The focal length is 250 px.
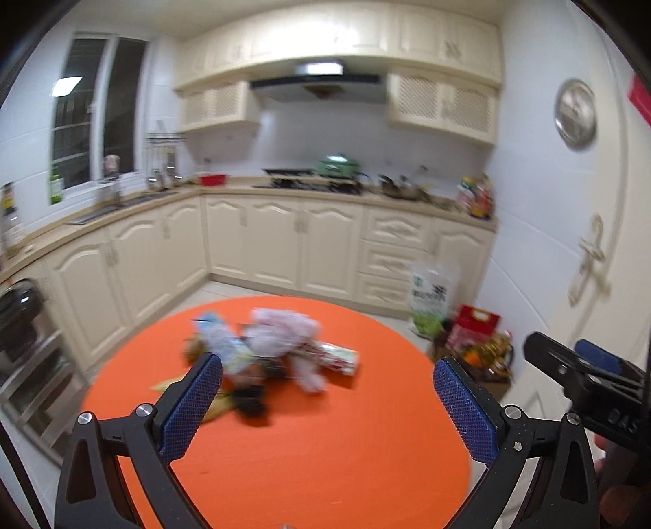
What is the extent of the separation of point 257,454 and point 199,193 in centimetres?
157.6

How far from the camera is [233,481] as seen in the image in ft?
0.59

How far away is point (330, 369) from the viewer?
0.33 m

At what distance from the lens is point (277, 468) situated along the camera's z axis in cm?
20.2

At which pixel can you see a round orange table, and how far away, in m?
(317, 460), 0.214 m

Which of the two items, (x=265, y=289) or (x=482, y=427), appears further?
(x=265, y=289)

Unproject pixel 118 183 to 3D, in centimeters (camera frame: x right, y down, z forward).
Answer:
(-142.6, -64.9, 126.8)

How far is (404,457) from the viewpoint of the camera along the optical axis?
0.694 feet

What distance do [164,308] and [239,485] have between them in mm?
1451

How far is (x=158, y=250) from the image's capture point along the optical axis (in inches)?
48.25

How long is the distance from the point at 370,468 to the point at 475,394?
197mm

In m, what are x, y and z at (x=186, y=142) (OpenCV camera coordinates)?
(-1.165, -1.142, 1.742)

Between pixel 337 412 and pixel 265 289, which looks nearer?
pixel 337 412

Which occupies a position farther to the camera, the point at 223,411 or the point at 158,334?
the point at 158,334

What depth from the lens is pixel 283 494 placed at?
0.574 ft

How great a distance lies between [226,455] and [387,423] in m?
0.18

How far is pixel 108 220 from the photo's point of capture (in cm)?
89.4

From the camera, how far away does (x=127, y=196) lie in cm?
134.2
